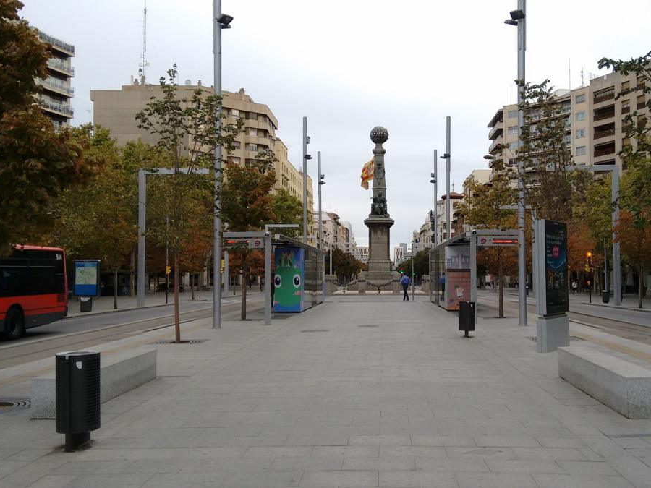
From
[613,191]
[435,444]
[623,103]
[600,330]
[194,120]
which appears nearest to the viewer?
[435,444]

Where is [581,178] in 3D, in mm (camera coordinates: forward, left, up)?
(18232, -7087, 1806)

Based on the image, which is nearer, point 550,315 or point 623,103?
point 550,315

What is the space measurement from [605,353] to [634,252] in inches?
1308

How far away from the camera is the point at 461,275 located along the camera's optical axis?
92.4 ft

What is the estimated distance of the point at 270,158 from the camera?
818 inches

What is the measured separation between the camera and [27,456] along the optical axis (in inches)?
248

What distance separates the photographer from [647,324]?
2348 cm

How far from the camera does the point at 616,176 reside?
2603cm

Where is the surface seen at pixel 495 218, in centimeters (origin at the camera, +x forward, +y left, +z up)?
(2484, -636, 95)

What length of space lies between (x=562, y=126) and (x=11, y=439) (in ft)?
45.5

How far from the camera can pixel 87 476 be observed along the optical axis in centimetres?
564

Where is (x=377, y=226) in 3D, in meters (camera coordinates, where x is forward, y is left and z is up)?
(52.91, -4.16, 1.37)

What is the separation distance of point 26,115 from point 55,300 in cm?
1436

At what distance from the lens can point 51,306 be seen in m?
21.0

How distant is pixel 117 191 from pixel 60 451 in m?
36.9

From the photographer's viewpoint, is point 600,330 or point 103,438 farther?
point 600,330

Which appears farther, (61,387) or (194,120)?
(194,120)

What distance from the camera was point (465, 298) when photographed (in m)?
27.9

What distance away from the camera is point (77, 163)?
8.63m

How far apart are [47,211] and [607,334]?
49.6ft

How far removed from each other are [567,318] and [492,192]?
736cm

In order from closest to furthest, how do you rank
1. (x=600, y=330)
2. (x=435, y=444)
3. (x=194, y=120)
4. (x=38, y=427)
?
(x=435, y=444), (x=38, y=427), (x=194, y=120), (x=600, y=330)
